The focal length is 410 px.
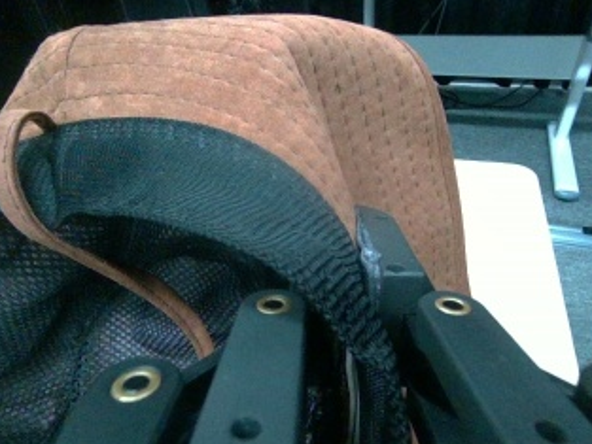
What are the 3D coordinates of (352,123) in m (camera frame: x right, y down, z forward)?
(0.020, -0.034, 0.144)

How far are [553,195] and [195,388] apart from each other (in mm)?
1537

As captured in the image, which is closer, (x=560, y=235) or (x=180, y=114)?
(x=180, y=114)

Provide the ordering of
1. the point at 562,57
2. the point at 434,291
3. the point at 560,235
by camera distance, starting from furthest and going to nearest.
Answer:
the point at 562,57 > the point at 560,235 > the point at 434,291

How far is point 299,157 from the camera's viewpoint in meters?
0.099

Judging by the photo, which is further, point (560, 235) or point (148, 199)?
point (560, 235)

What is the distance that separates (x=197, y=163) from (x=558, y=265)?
4.153ft

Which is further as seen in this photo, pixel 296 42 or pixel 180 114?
pixel 296 42

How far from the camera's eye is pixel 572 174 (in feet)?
4.485

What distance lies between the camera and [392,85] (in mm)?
154

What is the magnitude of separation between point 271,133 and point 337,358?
5.6 cm

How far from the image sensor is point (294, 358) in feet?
0.205

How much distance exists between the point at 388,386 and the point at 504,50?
5.714ft

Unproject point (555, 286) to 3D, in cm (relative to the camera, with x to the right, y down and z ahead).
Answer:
(21.7, 5.4, 34.1)

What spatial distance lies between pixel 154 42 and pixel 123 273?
2.89 inches

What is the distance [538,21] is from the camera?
166.9 centimetres

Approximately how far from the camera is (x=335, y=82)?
0.465ft

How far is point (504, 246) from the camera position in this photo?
0.384 meters

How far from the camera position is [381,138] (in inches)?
5.93

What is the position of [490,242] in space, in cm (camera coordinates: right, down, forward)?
(18.5, 2.0, 38.8)

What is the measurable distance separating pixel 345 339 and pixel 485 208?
0.403 m

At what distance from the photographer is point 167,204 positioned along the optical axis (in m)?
0.080

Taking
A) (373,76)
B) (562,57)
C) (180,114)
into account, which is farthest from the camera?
(562,57)
